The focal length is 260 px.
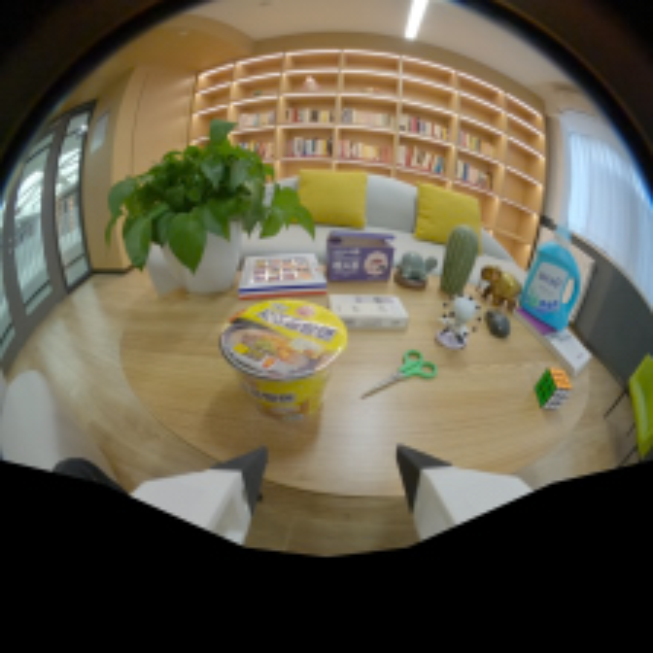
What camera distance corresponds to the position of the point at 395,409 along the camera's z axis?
31.6 centimetres

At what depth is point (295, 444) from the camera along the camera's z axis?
10.58 inches

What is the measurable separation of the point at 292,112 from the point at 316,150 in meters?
0.539

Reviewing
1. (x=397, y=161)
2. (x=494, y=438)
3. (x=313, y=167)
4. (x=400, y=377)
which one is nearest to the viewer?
(x=494, y=438)

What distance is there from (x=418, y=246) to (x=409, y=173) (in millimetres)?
1515

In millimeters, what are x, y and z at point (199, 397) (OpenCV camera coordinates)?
(-173, 95, 309)

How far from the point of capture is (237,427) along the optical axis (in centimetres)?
28.0

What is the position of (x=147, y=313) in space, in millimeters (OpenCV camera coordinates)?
(-398, -33, 463)

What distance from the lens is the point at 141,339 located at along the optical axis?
1.292 ft

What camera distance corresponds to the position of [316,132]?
6.602 feet

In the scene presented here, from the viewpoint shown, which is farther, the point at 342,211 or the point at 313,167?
the point at 313,167

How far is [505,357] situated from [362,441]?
34.6 cm

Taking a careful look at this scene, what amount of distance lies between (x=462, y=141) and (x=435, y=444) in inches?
105.31

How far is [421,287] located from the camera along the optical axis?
60.2 centimetres

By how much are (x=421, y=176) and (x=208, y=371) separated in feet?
8.541

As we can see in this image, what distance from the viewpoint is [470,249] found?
517 millimetres

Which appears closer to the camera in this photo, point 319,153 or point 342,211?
point 342,211

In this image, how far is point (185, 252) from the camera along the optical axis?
1.138 feet

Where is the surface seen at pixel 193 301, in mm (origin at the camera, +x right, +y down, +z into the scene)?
(-294, -59, 509)

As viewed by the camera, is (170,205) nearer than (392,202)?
Yes

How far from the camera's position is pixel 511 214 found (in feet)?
6.909

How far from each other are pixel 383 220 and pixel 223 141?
1177 millimetres

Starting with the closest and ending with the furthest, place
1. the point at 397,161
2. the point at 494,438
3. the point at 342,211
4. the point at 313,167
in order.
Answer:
the point at 494,438, the point at 342,211, the point at 397,161, the point at 313,167
